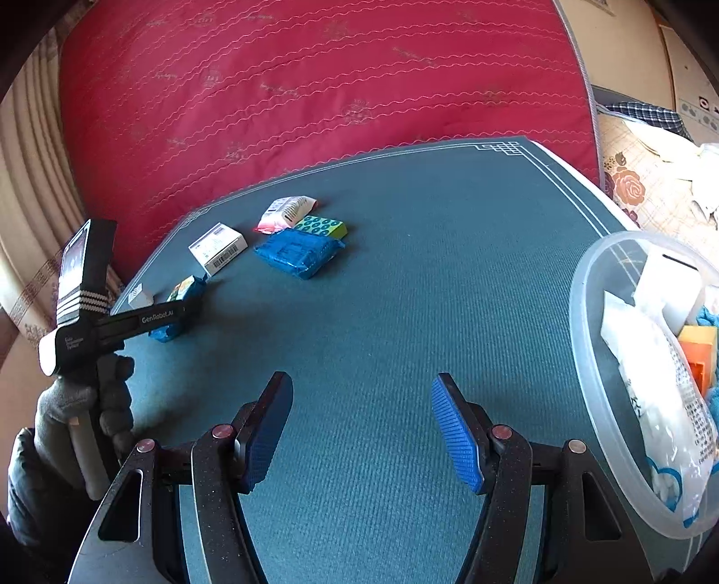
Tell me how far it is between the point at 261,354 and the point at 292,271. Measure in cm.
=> ~8.4 cm.
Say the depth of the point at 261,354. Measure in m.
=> ~0.203 m.
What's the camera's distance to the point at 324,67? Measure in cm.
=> ~44.8 cm.
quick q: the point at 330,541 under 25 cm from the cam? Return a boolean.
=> True
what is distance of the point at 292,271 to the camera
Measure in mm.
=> ~249 mm.
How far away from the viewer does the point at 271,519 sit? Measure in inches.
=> ~4.5 in.
